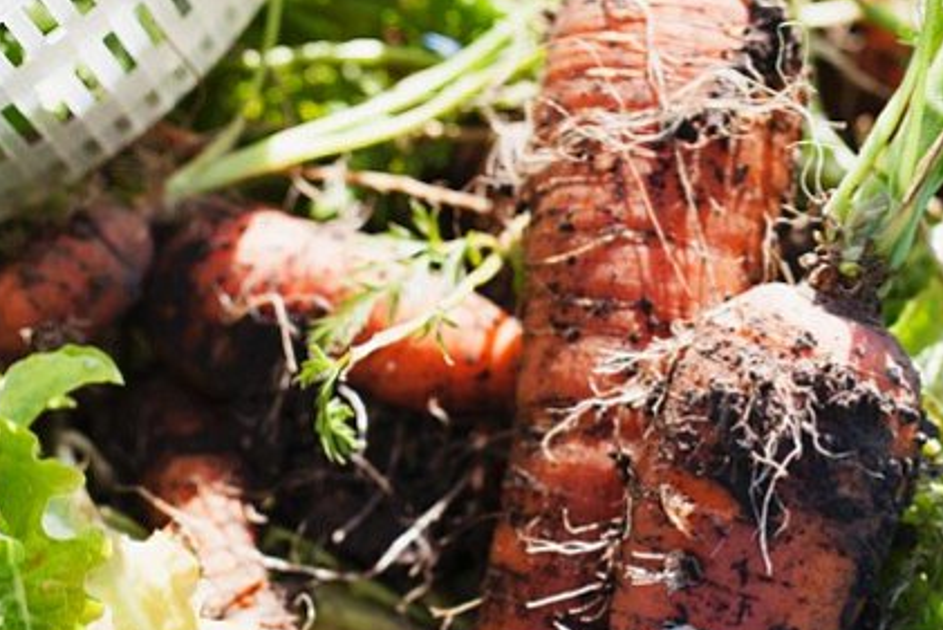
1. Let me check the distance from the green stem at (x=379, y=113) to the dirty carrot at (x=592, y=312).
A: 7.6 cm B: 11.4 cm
A: 7.6 cm
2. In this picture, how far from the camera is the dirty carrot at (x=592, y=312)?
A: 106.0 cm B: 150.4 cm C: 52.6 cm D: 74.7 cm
C: 52.6 cm
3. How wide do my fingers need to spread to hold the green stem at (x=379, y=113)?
0.8 cm
